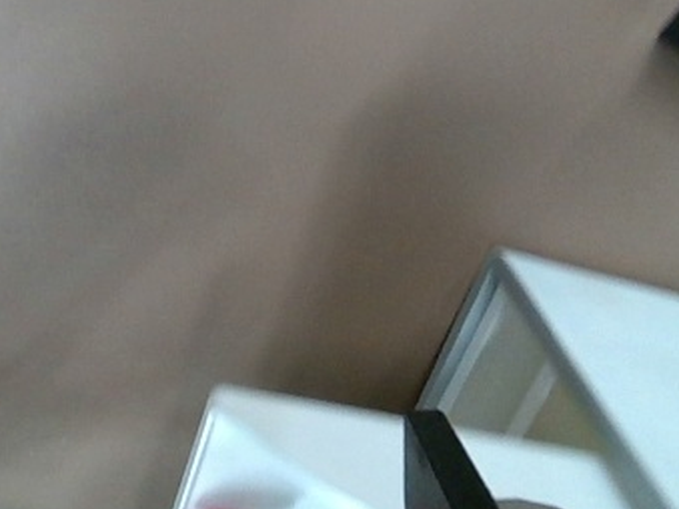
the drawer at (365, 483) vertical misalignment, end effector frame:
7 centimeters down
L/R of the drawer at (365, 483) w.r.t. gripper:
right
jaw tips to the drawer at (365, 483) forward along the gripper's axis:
10 centimeters
